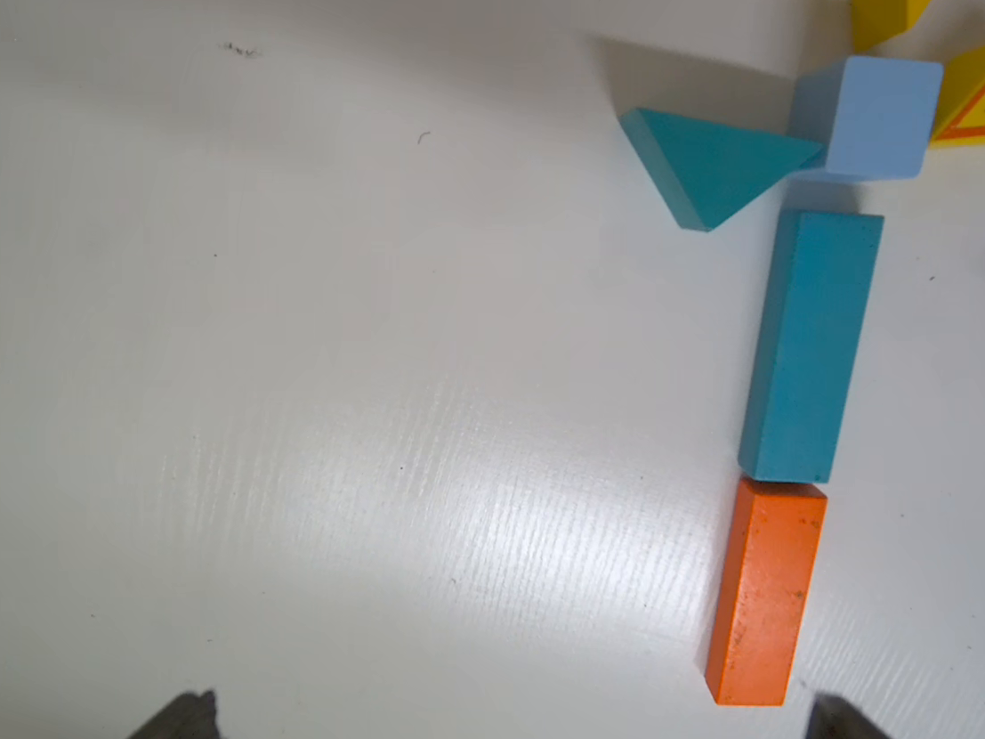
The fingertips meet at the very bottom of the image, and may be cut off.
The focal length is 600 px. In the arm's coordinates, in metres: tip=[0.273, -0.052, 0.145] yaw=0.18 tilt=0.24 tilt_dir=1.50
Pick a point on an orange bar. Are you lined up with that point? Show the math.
Orange bar: pixel (777, 511)
Going straight down, the gripper lands at: (491, 441)
Gap right in the image ≈ 0.106 m
Gap up in the image ≈ -0.023 m
Image right, in the arm's axes = (cos(yaw), sin(yaw)) = (cos(0.18), sin(0.18)) = (0.984, 0.179)
Image up, in the arm's axes = (-sin(yaw), cos(yaw)) = (-0.179, 0.984)
Move = gap right * image right + gap up * image up = 0.106 * (0.984, 0.179) + (-0.023) * (-0.179, 0.984) = (0.108, -0.004) m
Goal = tip + move = (0.273, -0.052) + (0.108, -0.004) = (0.381, -0.056) m
Distance to move = sqrt(0.108^2 + (-0.004)^2) = 0.108 m
Lined up (within 0.02 m)? 0.108 >= 0.02, so no
